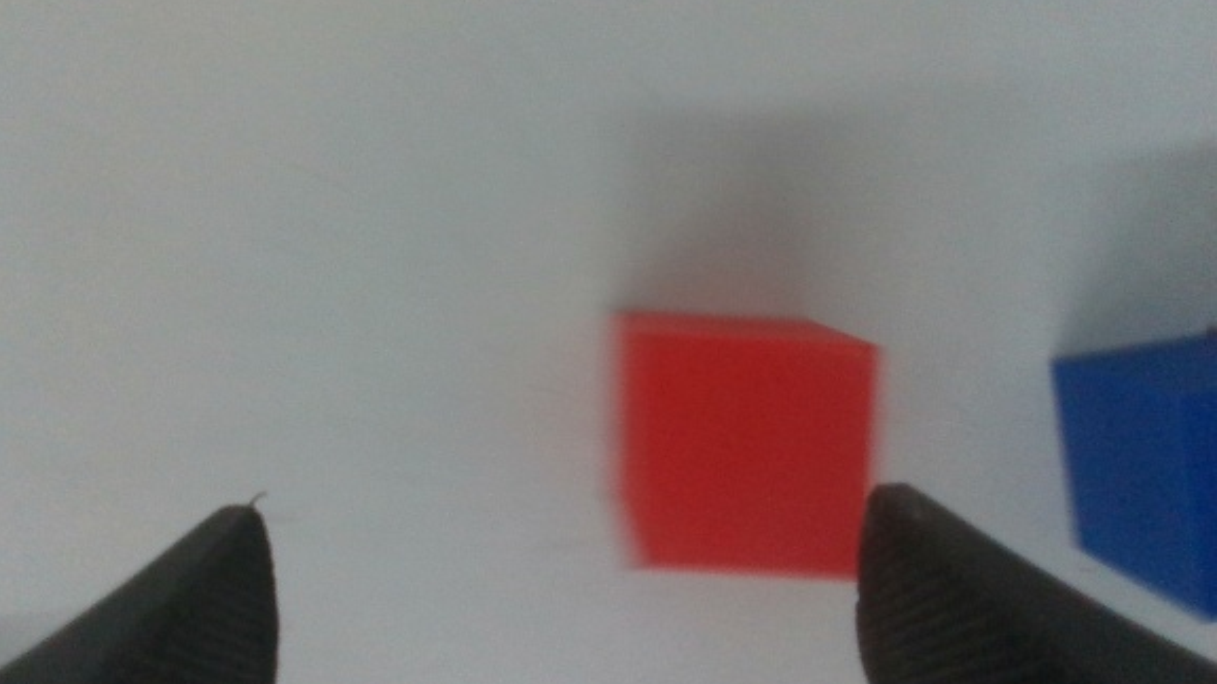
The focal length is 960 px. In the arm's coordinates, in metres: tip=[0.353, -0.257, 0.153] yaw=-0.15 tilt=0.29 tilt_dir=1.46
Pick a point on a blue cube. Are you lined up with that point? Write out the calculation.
Blue cube: at (1135, 392)
Spot straight below the gripper: (568, 384)
Offset right in the picture ≈ 0.129 m
Offset up in the picture ≈ -0.004 m
Picture right, in the arm's axes = (cos(yaw), sin(yaw)) = (cos(-0.15), sin(-0.15)) = (0.989, -0.149)
Picture up, in the arm's axes = (-sin(yaw), cos(yaw)) = (0.149, 0.989)
Move = offset right * picture right + offset up * picture up = 0.129 * (0.989, -0.149) + (-0.004) * (0.149, 0.989) = (0.127, -0.023) m
Goal = tip + move = (0.353, -0.257) + (0.127, -0.023) = (0.480, -0.280) m
Distance to move = sqrt(0.127^2 + (-0.023)^2) = 0.129 m
Lined up (within 0.02 m)? 0.129 >= 0.02, so no
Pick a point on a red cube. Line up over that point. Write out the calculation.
Red cube: at (743, 390)
Spot straight below the gripper: (568, 384)
Offset right in the picture ≈ 0.037 m
Offset up in the picture ≈ 0.005 m
Picture right, in the arm's axes = (cos(yaw), sin(yaw)) = (cos(-0.15), sin(-0.15)) = (0.989, -0.149)
Picture up, in the arm's axes = (-sin(yaw), cos(yaw)) = (0.149, 0.989)
Move = offset right * picture right + offset up * picture up = 0.037 * (0.989, -0.149) + 0.005 * (0.149, 0.989) = (0.037, -0.001) m
Goal = tip + move = (0.353, -0.257) + (0.037, -0.001) = (0.390, -0.258) m
Distance to move = sqrt(0.037^2 + (-0.001)^2) = 0.037 m
Lined up before moving (within 0.02 m)? 0.037 >= 0.02, so no
